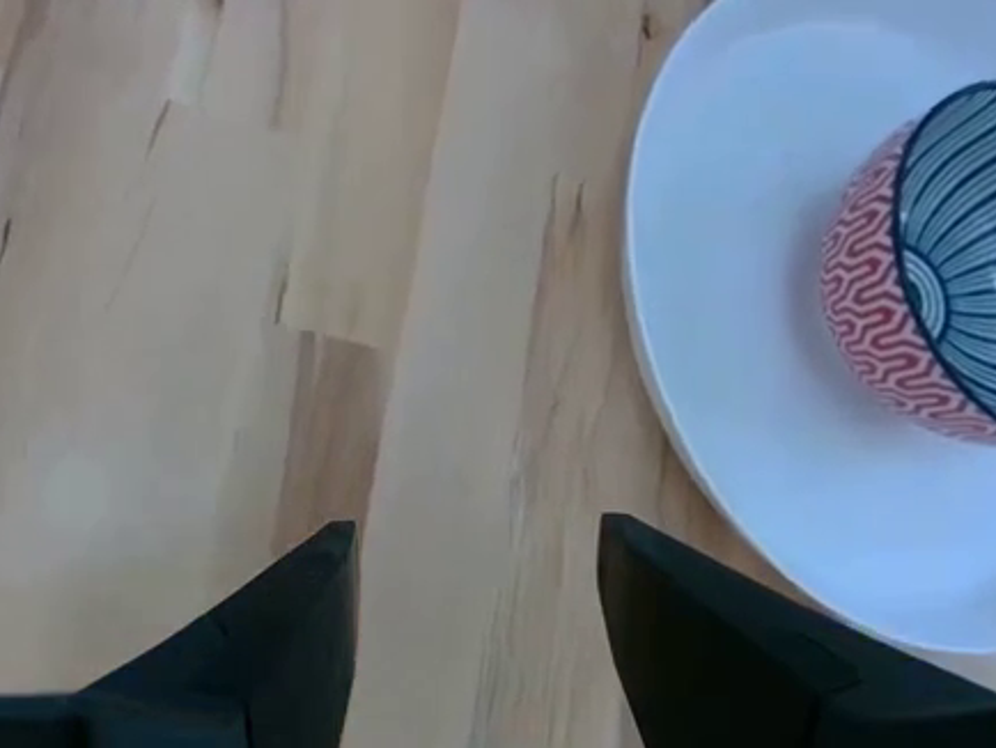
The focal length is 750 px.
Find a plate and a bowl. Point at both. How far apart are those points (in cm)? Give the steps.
Plate: pixel (953, 540), depth ≈ 28.1 cm
Bowl: pixel (978, 244), depth ≈ 27.9 cm
Gap in the image plane ≈ 11.3 cm
Depth gap = 28.1 - 27.9 = 0.2 cm
Total distance = √(gap in the image plane² + depth gap²) = √(11.3² + 0.2²) = 11.3 cm
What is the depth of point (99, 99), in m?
0.22
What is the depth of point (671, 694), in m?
0.08
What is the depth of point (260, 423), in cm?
22.3
